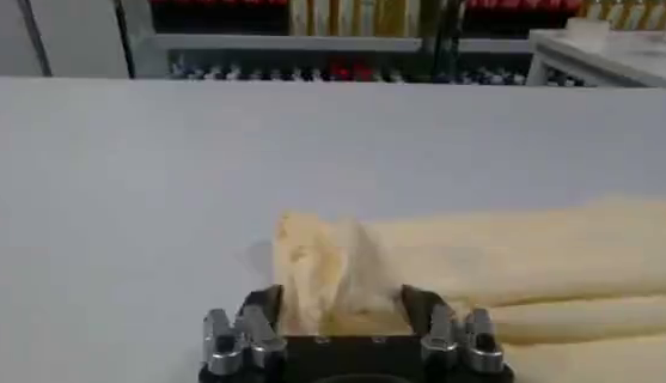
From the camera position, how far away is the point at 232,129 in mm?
445

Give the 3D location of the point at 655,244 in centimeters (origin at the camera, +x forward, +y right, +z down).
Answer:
(28.5, 22.8, 3.8)

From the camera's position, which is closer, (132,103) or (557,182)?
(557,182)

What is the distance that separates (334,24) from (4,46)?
152.7cm

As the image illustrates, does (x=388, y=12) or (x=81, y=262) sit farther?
(x=388, y=12)

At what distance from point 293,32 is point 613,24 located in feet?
3.542

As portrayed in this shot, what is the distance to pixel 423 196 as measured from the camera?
34.5cm

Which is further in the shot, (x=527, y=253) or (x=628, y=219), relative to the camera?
(x=628, y=219)

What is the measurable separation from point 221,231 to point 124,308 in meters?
0.085

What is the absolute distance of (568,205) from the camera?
344mm

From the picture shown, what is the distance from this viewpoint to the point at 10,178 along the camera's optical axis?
13.15 inches

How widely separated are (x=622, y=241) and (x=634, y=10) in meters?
1.472

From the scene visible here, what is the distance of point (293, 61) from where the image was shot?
1.504 m

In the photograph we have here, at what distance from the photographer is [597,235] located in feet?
0.965

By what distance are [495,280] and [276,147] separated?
0.249 meters

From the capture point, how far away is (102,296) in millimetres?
227

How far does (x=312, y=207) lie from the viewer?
0.319m

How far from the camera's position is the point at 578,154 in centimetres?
43.6

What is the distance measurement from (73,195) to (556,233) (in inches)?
15.05

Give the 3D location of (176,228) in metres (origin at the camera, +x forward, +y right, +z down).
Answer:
(0.288, -0.117, 0.027)

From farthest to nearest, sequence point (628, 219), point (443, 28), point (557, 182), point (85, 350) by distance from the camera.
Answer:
point (443, 28) > point (557, 182) > point (628, 219) > point (85, 350)

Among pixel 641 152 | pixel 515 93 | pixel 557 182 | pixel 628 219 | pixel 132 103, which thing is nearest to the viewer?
pixel 628 219

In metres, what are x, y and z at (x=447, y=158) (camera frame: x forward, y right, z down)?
(0.410, 0.117, -0.033)
